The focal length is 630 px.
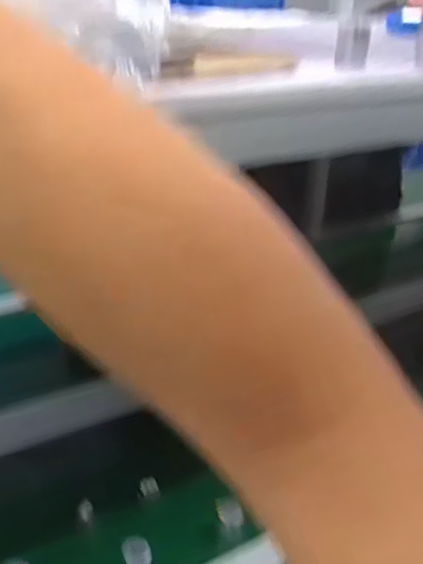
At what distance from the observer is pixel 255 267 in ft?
0.639

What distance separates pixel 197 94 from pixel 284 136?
0.284 ft

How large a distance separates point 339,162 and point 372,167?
3.68 inches

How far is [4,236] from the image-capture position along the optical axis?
0.669ft

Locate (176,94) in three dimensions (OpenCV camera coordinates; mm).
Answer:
(-31, -166, 569)

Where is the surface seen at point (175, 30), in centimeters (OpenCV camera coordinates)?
(-3.1, -21.6, 55.4)

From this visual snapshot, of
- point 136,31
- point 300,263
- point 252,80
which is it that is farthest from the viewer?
point 252,80

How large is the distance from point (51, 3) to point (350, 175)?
147.4cm

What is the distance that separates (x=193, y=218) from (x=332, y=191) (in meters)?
1.694

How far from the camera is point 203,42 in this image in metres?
0.559

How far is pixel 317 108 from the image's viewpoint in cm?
56.1

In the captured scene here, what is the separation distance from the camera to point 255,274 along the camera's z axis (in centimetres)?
19.4

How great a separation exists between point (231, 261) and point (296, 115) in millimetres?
392

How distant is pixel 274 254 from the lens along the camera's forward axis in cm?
19.7

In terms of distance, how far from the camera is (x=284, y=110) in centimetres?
55.2

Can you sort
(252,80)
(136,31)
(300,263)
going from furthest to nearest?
1. (252,80)
2. (136,31)
3. (300,263)

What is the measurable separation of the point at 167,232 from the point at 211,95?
0.391 meters

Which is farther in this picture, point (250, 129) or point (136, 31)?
point (250, 129)

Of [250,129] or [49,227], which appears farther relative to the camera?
[250,129]

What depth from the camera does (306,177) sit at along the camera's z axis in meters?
1.533

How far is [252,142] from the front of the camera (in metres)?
0.561

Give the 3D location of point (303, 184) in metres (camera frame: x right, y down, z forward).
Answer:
(0.224, -0.236, 1.542)
